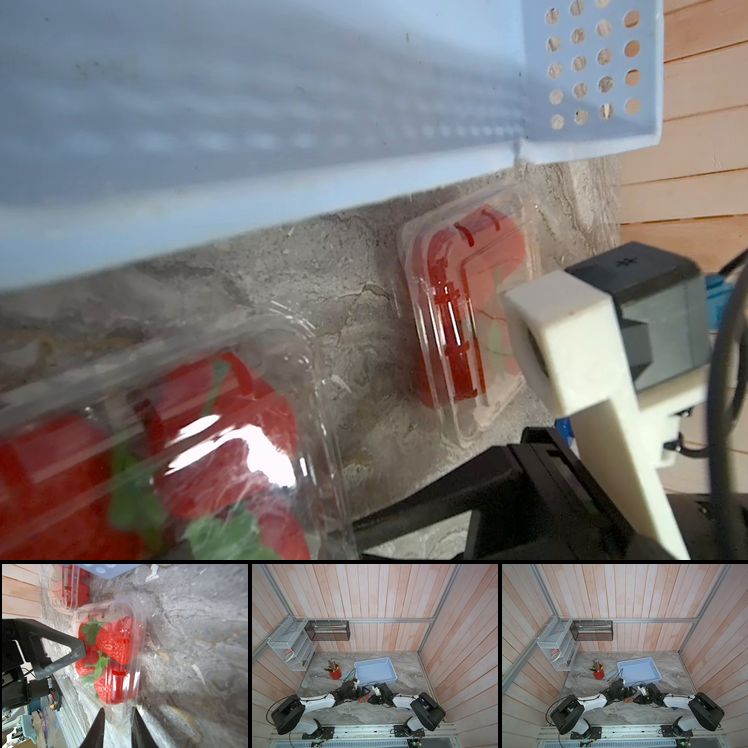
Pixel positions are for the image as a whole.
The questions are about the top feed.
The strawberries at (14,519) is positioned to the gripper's left.
